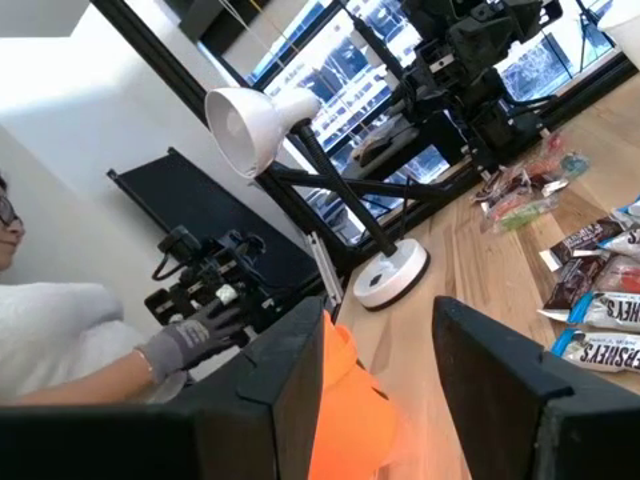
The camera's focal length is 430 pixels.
Q: What's the depth to the spot at (379, 191)? Roughly is fine. Don't use digits.
A: seventy-eight centimetres
Q: Depth of the spot at (552, 119) from the viewer? Roughly is fine. Don't use digits.
A: sixty-eight centimetres
Q: What is the Euclidean distance between the spot at (564, 172) and the spot at (379, 191)? Roughly is fine. Don't use digits.
A: thirty-two centimetres
Q: what depth is the spot at (131, 26) at
Roughly is fine. Don't use digits.
A: seventy centimetres
Q: Compare the spot at (315, 334) with the spot at (263, 120): which one is closer to the camera?
A: the spot at (315, 334)
Q: quick q: the spot at (478, 195) farther from cam than the spot at (564, 172)?
A: yep
Q: How far is it from the spot at (315, 334) over to the spot at (478, 195)? Roughly is fine. Don't use digits.
A: sixty-five centimetres
Q: Let me check the distance from the spot at (552, 119) to the spot at (131, 26). Roughly is fine. Don't use digits.
A: sixty-nine centimetres
